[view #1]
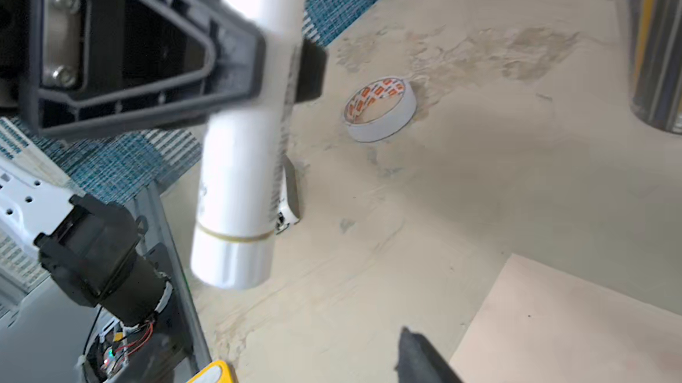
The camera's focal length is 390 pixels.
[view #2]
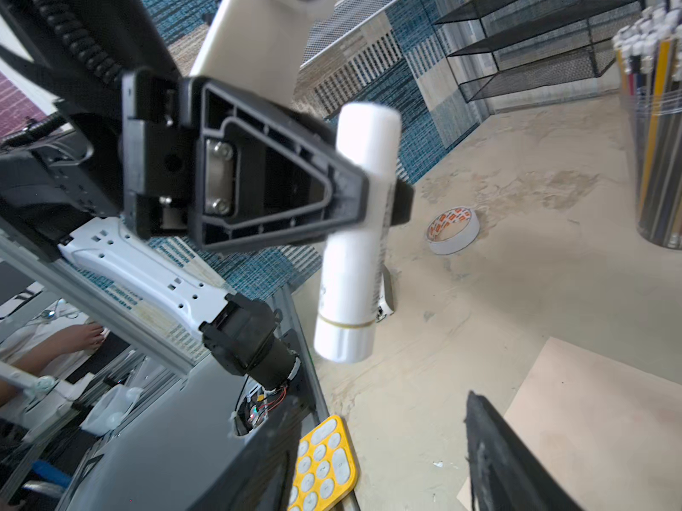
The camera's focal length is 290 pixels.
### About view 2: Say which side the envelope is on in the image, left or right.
Right

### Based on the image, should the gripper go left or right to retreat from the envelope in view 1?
Left

